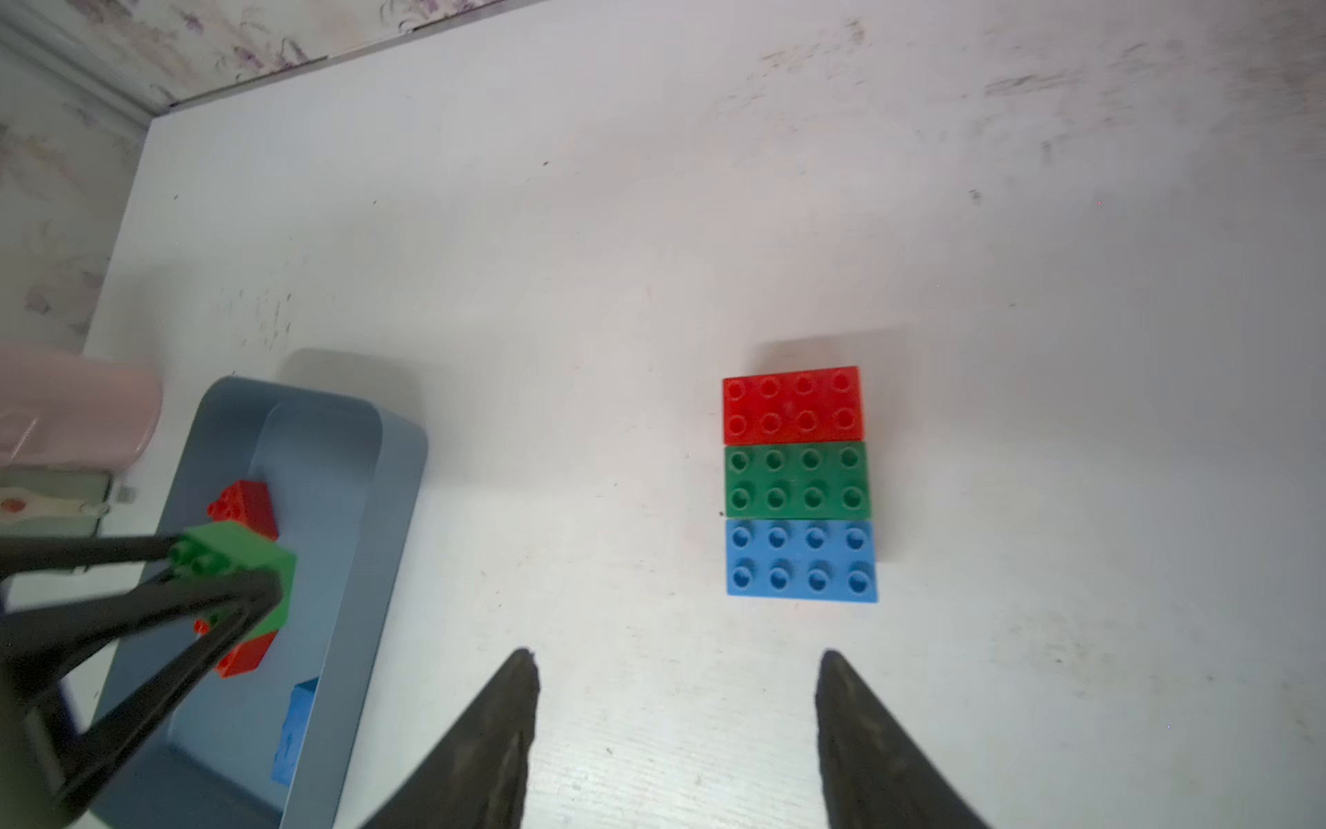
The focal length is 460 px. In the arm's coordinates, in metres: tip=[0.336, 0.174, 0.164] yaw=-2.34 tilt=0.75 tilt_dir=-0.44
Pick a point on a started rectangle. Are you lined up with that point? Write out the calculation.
Started rectangle: pixel (797, 483)
Spot straight below the gripper: (746, 601)
Gap right in the picture ≈ 0.025 m
Gap up in the picture ≈ 0.048 m
Picture right, in the arm's axes = (cos(yaw), sin(yaw)) = (cos(-2.34), sin(-2.34)) = (-0.696, -0.718)
Picture up, in the arm's axes = (-sin(yaw), cos(yaw)) = (0.718, -0.696)
Move = gap right * picture right + gap up * picture up = 0.025 * (-0.696, -0.718) + 0.048 * (0.718, -0.696) = (0.017, -0.051) m
Goal = tip + move = (0.336, 0.174) + (0.017, -0.051) = (0.353, 0.123) m
Distance to move = sqrt(0.017^2 + (-0.051)^2) = 0.054 m
Lined up (within 0.02 m)? 0.054 >= 0.02, so no
